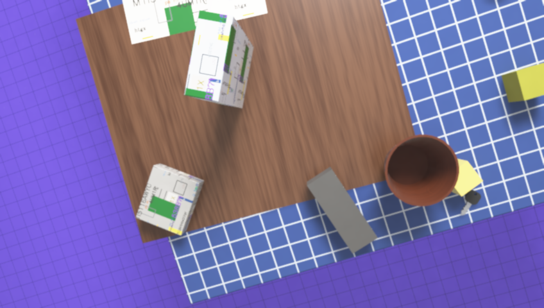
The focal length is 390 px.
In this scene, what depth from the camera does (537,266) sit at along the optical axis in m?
1.292

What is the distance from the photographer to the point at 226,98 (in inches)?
18.14

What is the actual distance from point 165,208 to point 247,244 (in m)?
0.136

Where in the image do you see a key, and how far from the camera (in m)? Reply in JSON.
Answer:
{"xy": [470, 200], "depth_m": 0.564}

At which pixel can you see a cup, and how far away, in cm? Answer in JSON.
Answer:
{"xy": [421, 170], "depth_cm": 56.4}

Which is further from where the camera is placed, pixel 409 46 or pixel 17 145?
pixel 17 145

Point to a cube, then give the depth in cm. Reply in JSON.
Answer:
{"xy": [524, 83], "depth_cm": 51.1}

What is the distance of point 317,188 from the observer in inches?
21.50

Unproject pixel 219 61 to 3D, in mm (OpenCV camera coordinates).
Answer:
(-56, -99, 416)

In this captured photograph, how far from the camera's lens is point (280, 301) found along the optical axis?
54.11 inches

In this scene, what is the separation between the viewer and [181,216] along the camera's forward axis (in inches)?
22.60

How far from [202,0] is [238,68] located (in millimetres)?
155

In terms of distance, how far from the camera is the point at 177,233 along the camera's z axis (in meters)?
0.577

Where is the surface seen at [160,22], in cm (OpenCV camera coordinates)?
(-16.7, -19.7, 58.4)

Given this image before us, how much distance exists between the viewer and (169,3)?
0.581 metres

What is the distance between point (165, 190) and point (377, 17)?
397 millimetres

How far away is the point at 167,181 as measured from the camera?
0.572m

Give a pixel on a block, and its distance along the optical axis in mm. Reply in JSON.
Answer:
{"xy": [341, 210], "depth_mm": 546}

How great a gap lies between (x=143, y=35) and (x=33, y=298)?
1.322 m

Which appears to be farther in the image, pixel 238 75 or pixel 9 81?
pixel 9 81
